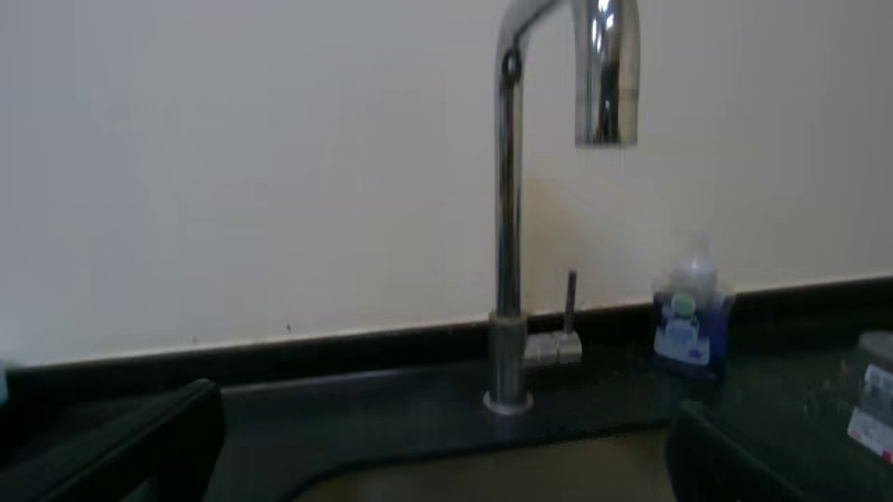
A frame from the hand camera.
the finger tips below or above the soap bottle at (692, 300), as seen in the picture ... Below.
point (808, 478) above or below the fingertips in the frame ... Below.
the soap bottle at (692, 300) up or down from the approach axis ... Down.
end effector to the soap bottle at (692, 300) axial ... 32.3 cm.
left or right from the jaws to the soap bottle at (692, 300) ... Right.
